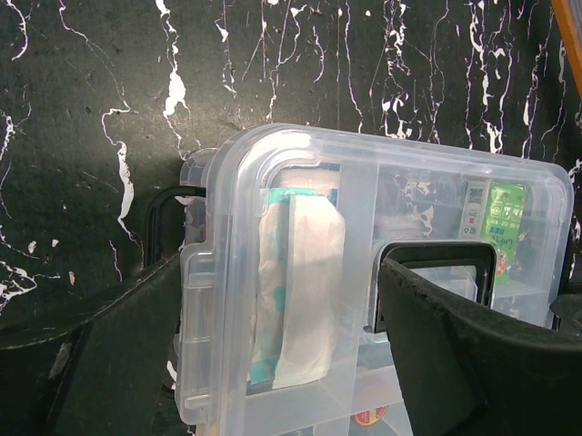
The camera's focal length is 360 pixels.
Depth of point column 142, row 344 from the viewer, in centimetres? 10.6
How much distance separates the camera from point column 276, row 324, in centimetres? 15.3
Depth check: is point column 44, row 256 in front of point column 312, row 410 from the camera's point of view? no
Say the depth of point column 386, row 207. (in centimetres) 15.7
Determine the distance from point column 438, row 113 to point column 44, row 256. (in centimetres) 33.4
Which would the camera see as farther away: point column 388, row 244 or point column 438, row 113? point column 438, row 113
